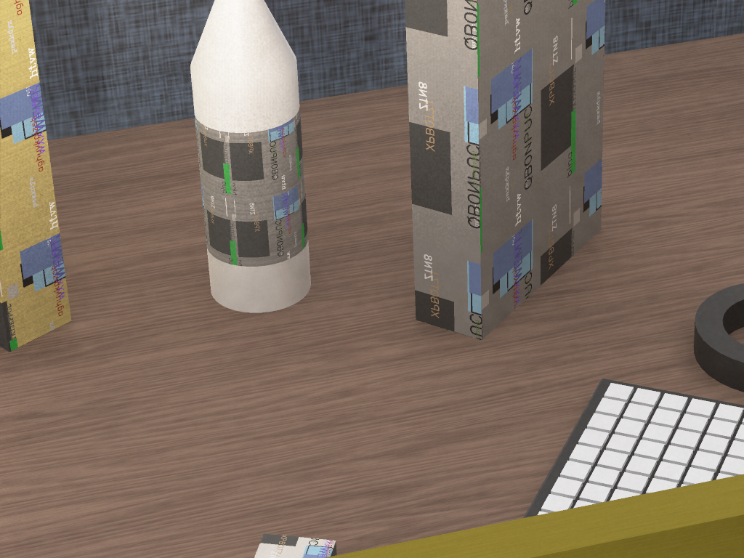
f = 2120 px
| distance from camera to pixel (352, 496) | 1.38m |
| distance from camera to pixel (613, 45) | 1.99m |
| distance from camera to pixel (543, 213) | 1.57m |
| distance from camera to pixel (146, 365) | 1.52m |
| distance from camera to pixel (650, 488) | 1.35m |
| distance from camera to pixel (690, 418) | 1.41m |
